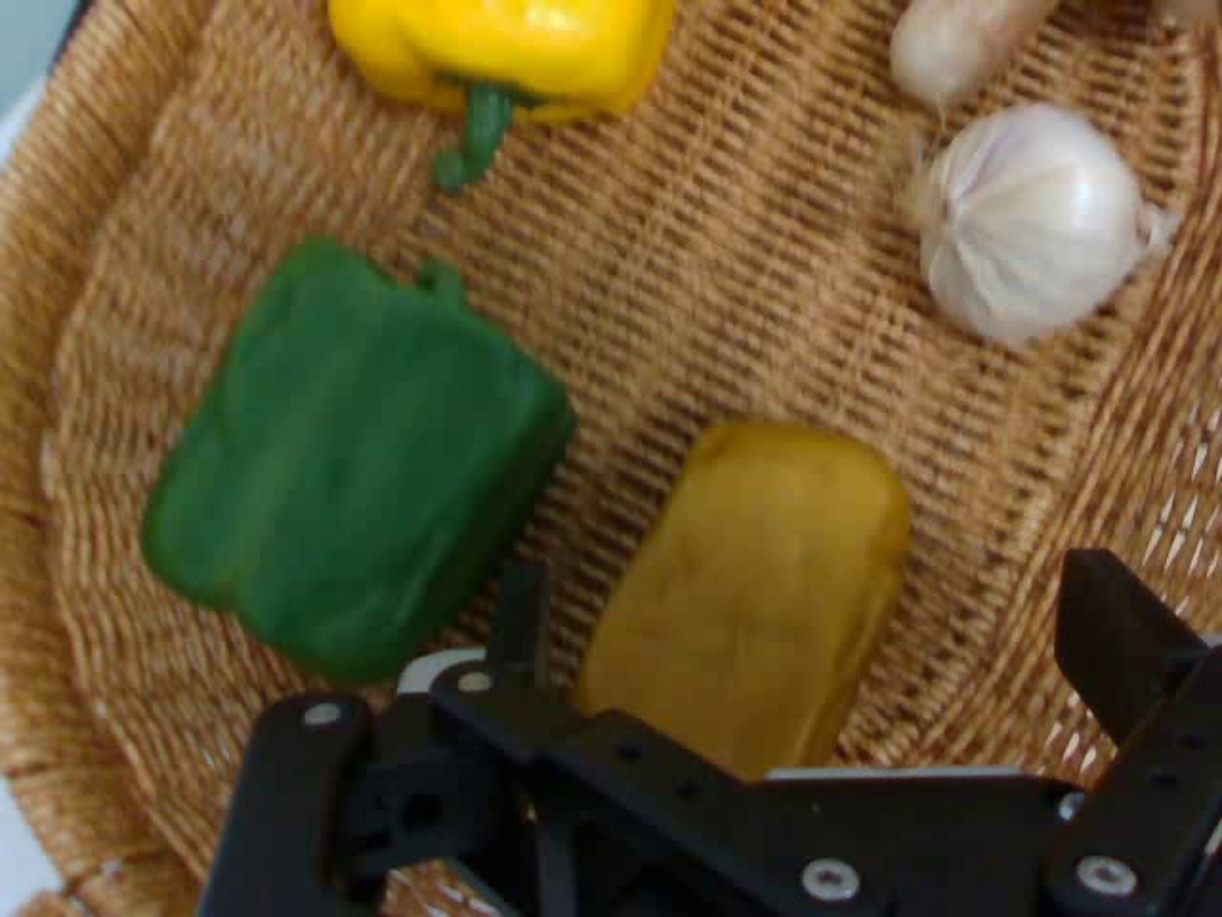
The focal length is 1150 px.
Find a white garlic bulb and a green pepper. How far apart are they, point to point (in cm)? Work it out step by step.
White garlic bulb: pixel (1033, 218), depth ~ 23.7 cm
Green pepper: pixel (375, 438), depth ~ 22.2 cm
Difference in the image plane ~ 13.9 cm
Depth difference = 23.7 - 22.2 = 1.5 cm
Total distance = sqrt(difference in the image plane**2 + depth difference**2) = sqrt(13.9**2 + 1.5**2) = 14.0 cm
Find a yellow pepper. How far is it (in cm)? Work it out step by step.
Pixel: (745, 619)
Edge pixels: (646, 544), (876, 642)
Size in the image = sqrt((876 - 646)**2 + (642 - 544)**2) = 250 px
Actual size ~ 4.8 cm
Depth = focal length * actual size / size in the image = 1150 * 4.8 / 250 = 22.1 cm
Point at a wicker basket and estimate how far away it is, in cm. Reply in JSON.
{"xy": [701, 256], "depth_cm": 28.6}
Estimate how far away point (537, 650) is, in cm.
15.1
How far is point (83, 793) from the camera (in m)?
0.221
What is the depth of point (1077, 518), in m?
0.265
